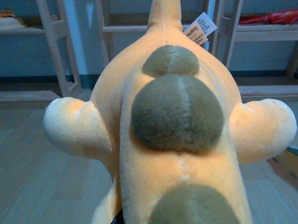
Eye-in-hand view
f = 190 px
> How far off is the yellow-orange plush animal near (177, 117) from whoever took this picture (centimetres)? Leave out the unit.
4.9
> How far off is the spot at pixel (259, 216) from whoever took this picture (centimetres)? Leave out the unit.
58.2
> How far off is the spot at pixel (164, 48) from whoever took this picture (centimetres)? Leave out the unit.
6.8
> How far off is the spot at pixel (138, 74) from whoever took this picture (centimetres)? Leave out the unit.
7.5
> How far off is the spot at pixel (47, 112) from whoever took this picture (centimetres)? Leave out the unit.
12.6
> How far off is the spot at pixel (42, 164) from whoever took this picture (centimetres)? Leave out the unit.
79.1
> Tell me the distance from the viewpoint to the spot at pixel (104, 25). Answer in centimetres. Leave out the unit.
103.4
> What distance is the spot at pixel (181, 93) from the camera at (centimetres)? Leave out the unit.
5.1
